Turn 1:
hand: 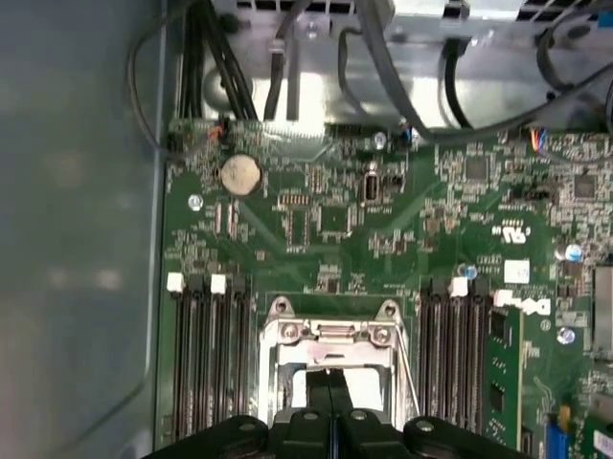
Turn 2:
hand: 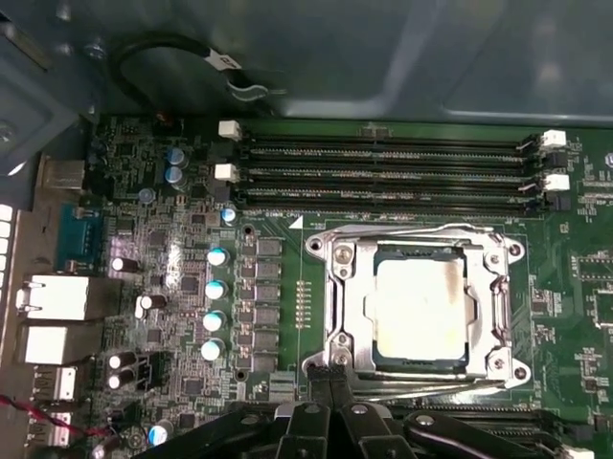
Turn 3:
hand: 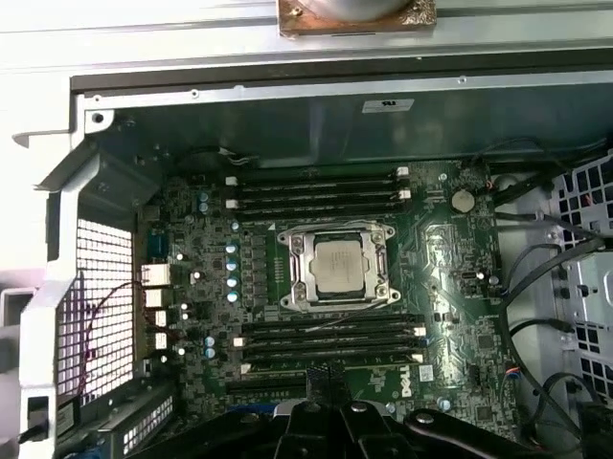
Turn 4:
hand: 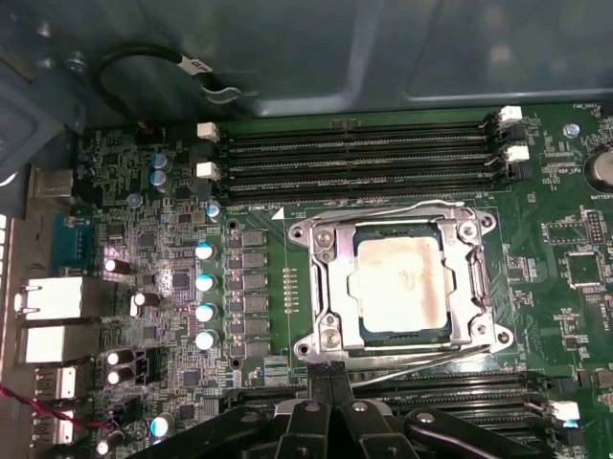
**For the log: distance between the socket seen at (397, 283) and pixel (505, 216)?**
roughly 2.6 inches

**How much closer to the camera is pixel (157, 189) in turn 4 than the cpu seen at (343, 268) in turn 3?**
5.1 inches

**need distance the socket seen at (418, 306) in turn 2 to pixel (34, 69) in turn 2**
roughly 6.5 inches

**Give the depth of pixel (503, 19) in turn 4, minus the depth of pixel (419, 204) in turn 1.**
-2.2 inches

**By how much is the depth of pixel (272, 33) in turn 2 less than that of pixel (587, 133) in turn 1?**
3.1 inches

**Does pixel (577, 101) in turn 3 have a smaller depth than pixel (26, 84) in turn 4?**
no

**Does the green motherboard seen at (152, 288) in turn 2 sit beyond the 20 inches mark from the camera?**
no

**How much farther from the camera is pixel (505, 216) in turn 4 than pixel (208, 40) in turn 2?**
2.1 inches

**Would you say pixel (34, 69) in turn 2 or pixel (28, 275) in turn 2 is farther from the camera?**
pixel (28, 275) in turn 2

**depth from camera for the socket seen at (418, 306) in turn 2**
roughly 6.6 inches

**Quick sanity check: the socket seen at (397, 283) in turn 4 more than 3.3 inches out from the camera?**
yes

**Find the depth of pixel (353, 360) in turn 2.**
roughly 6.5 inches

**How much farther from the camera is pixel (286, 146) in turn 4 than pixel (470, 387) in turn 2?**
1.1 inches

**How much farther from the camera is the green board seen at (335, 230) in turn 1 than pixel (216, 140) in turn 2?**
1.0 inches

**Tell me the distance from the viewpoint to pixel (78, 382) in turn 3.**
roughly 7.9 inches

